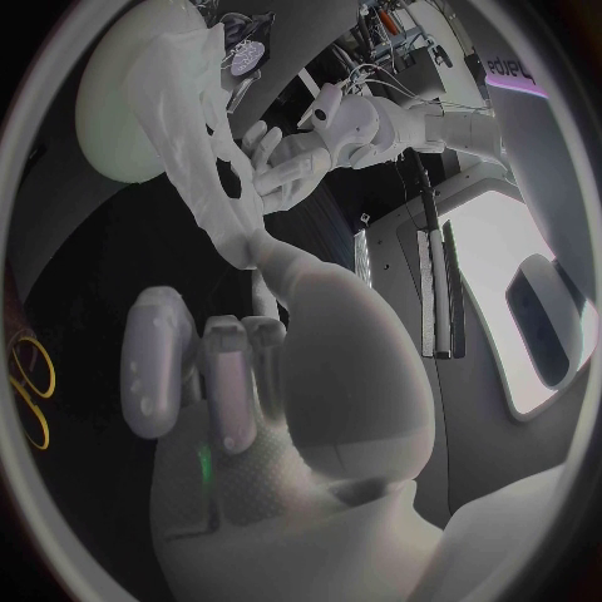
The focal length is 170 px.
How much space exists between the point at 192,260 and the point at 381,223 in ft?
8.880

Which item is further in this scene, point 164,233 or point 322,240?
point 322,240

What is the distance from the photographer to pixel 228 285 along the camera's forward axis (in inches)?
30.47

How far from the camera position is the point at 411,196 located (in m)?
2.083

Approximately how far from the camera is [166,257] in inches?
21.25

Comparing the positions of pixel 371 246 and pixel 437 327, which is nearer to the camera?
pixel 437 327

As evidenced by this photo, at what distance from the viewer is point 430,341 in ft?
1.275

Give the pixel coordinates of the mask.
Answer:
(206,139)

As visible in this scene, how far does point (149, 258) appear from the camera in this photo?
0.483 m

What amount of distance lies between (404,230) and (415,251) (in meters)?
0.465

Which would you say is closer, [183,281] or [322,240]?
[183,281]

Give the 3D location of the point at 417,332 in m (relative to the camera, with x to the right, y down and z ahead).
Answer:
(1.028, 0.221, 1.211)

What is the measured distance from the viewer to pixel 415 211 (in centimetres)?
191.8

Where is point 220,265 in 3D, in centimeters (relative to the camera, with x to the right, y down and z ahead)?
(-35.6, -13.2, 73.6)

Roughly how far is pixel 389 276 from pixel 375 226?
1.112 m

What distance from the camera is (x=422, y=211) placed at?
1.810m

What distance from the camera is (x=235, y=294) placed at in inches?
31.09

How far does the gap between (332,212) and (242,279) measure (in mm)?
1898
